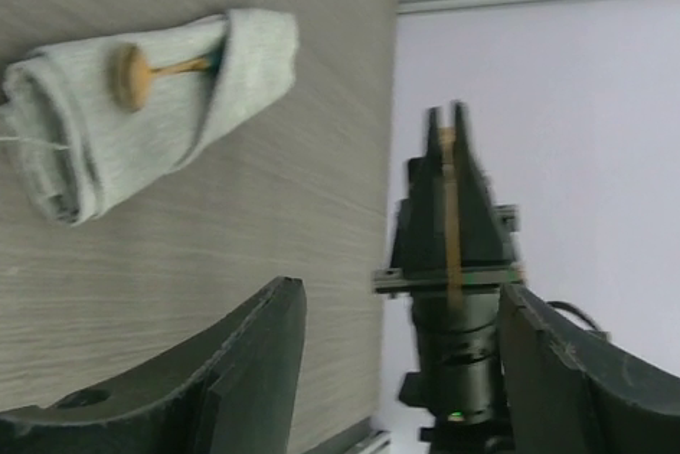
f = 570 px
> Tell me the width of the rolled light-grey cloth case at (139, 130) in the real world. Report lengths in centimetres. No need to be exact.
About 9 centimetres, judging by the image.
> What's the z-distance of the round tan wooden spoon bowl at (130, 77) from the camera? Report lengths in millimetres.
It's roughly 328 millimetres from the lens.
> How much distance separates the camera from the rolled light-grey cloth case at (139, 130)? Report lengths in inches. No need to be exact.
Maybe 13 inches.
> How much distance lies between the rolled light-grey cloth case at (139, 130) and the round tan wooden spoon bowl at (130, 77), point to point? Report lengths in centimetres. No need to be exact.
approx 3 centimetres
